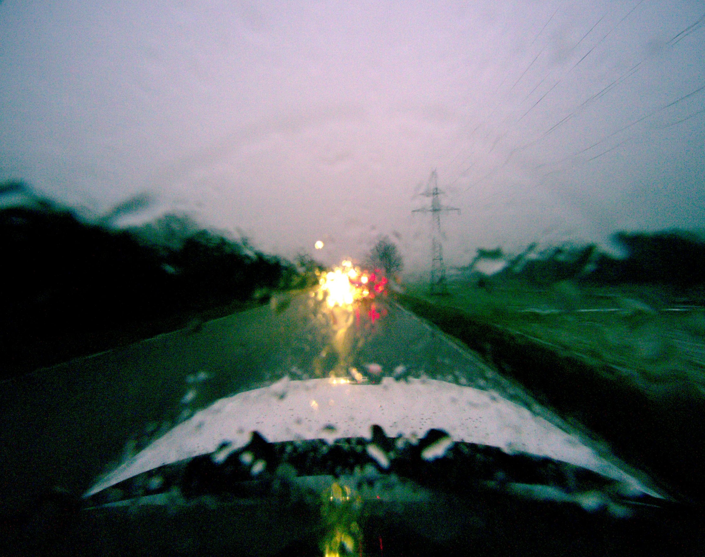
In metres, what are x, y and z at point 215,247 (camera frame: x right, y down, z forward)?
(-11.77, -2.42, 21.79)

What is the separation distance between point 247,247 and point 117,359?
20.2 metres

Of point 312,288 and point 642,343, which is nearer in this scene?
point 642,343

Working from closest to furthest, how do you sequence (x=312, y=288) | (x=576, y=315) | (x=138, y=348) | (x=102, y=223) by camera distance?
(x=138, y=348), (x=102, y=223), (x=576, y=315), (x=312, y=288)

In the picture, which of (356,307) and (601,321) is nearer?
(356,307)

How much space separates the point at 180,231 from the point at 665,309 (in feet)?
177

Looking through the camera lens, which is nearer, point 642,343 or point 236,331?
point 236,331

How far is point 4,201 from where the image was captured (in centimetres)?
860

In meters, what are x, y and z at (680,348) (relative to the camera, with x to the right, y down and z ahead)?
(20.14, 4.38, 16.44)

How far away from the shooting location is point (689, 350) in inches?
627

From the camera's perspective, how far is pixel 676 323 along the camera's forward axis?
24281 millimetres

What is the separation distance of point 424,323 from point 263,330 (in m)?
5.17

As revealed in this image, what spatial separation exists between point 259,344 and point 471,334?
5.30 meters

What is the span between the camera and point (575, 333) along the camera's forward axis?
20.3 m

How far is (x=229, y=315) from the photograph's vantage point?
1142 centimetres

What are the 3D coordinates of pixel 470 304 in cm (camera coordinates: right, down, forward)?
(1855, 443, 4344)

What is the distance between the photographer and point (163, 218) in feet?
51.9

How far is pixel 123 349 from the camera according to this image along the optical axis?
6159mm

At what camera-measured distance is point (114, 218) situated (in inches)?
497

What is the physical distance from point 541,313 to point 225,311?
35.2 metres

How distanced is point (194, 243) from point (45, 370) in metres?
14.0

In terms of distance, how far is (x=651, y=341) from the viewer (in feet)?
59.6

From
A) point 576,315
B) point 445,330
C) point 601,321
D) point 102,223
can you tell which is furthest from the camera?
point 576,315
